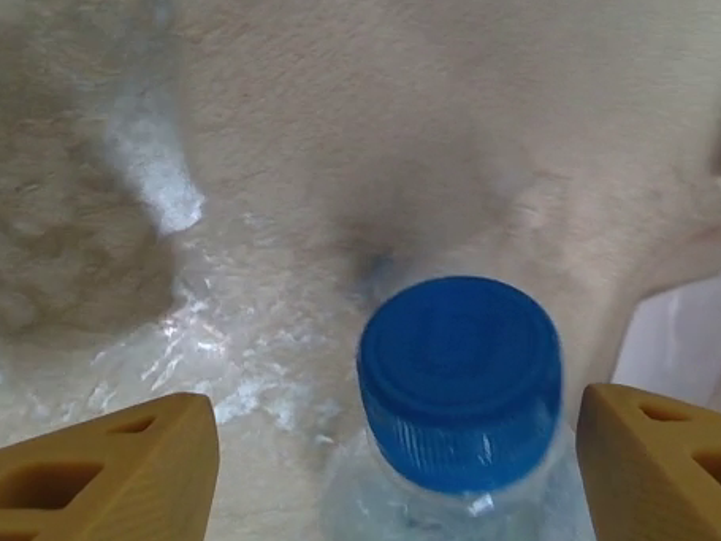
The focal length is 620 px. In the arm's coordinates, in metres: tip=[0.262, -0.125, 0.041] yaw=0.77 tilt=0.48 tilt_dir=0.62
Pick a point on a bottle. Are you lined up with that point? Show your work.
Bottle: pixel (458, 483)
Spot straight below the gripper: (391, 415)
Error right in the picture ≈ 0.004 m
Error up in the picture ≈ -0.004 m
Picture right, in the arm's axes = (cos(yaw), sin(yaw)) = (cos(0.77), sin(0.77)) = (0.718, 0.696)
Picture up, in the arm's axes = (-sin(yaw), cos(yaw)) = (-0.696, 0.718)
Move = error right * picture right + error up * picture up = 0.004 * (0.718, 0.696) + (-0.004) * (-0.696, 0.718) = (0.006, 0.000) m
Goal = tip + move = (0.262, -0.125) + (0.006, 0.000) = (0.268, -0.125) m
Length of the move = sqrt(0.006^2 + 0.000^2) = 0.006 m
Lined up (within 0.02 m)? 0.006 < 0.02, so yes
